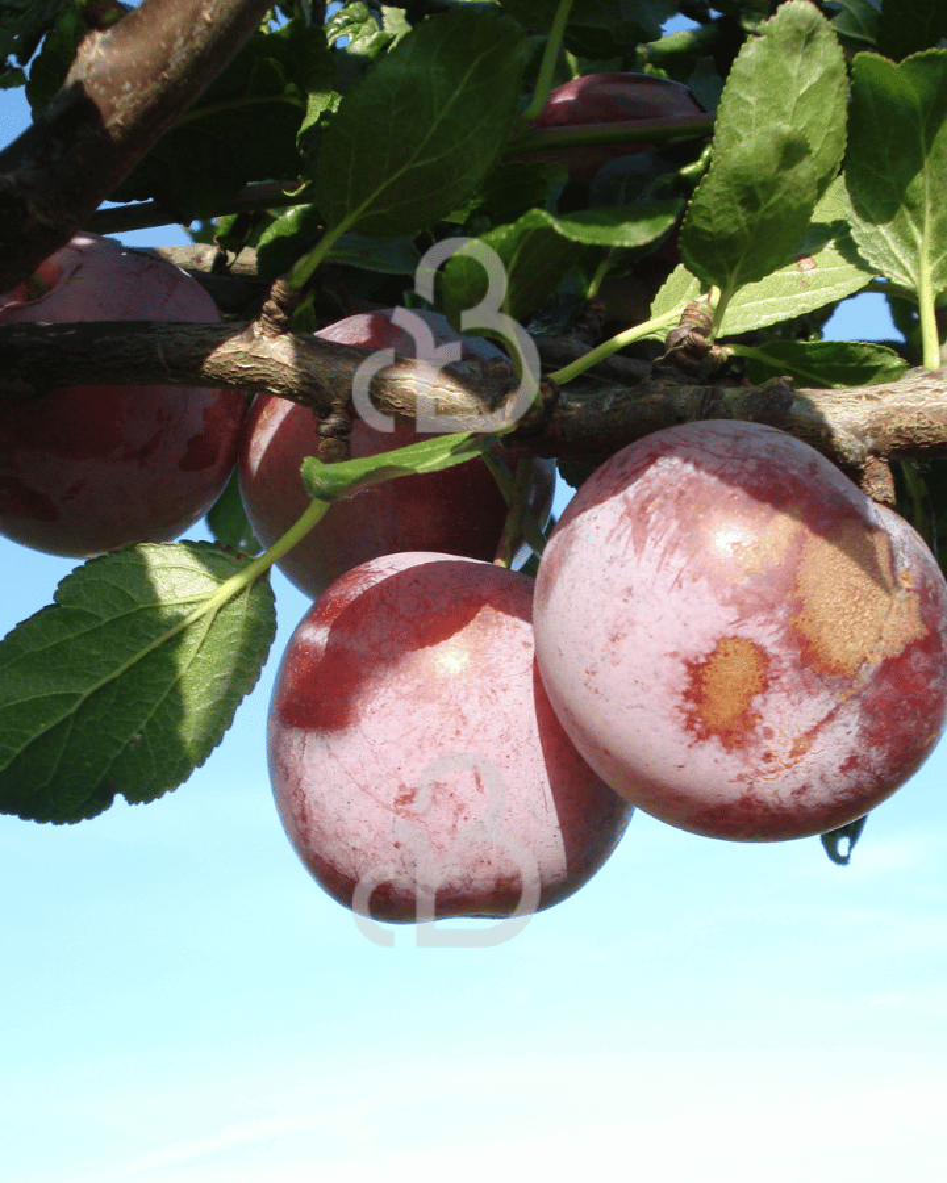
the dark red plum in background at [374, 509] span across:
4.6cm
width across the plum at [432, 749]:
4.9cm
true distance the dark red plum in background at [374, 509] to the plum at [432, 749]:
4.5cm
